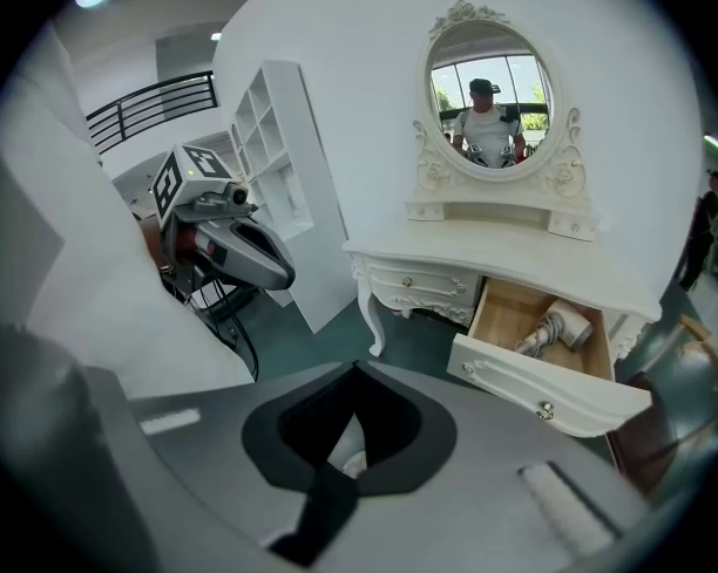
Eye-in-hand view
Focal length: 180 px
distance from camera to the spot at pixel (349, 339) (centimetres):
129.2
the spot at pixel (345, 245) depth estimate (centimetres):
70.1
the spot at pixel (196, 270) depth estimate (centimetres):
15.7
